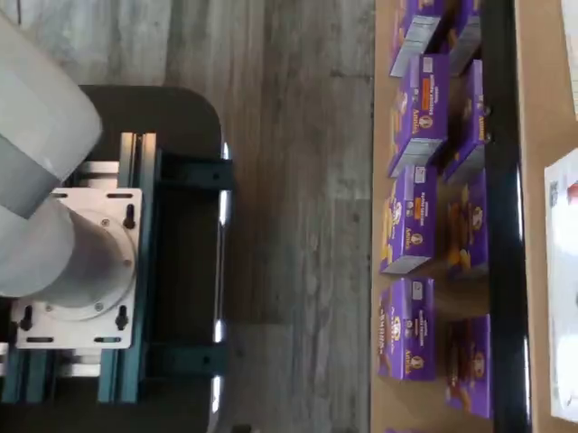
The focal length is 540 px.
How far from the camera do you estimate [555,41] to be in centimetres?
35.3

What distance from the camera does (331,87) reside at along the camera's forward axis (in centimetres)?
113.5

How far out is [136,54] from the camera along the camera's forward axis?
3.783 ft

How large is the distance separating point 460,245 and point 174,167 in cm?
47.9

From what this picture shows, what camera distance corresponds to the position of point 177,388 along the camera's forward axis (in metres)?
0.676

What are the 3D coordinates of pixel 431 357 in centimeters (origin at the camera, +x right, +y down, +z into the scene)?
(18.4, 17.9, 74.5)

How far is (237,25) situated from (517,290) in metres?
0.990

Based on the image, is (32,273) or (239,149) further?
(239,149)

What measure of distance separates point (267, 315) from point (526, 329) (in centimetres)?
73.4

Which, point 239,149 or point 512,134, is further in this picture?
point 239,149

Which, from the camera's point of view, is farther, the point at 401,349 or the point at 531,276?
the point at 401,349

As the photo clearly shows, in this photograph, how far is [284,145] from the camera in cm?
110.7

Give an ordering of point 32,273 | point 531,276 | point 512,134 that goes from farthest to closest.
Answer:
point 32,273
point 512,134
point 531,276

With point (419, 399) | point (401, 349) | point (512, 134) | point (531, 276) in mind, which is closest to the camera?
point (531, 276)

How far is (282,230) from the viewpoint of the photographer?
3.496ft

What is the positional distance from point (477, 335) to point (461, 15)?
0.530 metres

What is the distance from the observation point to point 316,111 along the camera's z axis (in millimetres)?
1123

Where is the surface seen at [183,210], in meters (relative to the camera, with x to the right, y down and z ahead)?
(-0.152, -0.021, 0.731)

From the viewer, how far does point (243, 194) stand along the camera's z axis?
1.083 m

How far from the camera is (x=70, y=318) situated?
611mm

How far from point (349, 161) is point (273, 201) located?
0.176m

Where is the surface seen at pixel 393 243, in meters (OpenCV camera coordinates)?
(0.151, 0.026, 0.849)

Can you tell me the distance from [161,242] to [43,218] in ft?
0.957
